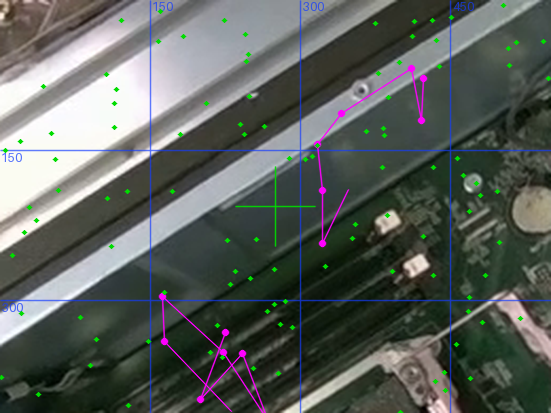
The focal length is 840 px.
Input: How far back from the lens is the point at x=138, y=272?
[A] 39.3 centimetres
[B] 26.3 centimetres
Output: B
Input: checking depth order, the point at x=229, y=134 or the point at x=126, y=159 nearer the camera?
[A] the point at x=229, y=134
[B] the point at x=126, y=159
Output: A
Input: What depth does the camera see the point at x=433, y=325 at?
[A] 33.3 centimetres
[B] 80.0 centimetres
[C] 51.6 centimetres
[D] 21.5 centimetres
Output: A
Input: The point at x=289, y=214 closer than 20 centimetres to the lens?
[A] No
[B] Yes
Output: A
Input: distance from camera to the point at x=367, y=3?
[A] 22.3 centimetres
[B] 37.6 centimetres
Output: B
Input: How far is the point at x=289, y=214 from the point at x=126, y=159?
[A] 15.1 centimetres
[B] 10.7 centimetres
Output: B
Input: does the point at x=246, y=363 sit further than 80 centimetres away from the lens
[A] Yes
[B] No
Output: B
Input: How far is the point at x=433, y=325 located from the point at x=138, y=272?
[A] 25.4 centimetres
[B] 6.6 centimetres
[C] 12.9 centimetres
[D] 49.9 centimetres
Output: C
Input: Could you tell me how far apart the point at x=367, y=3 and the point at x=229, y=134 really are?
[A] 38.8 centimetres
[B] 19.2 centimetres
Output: B
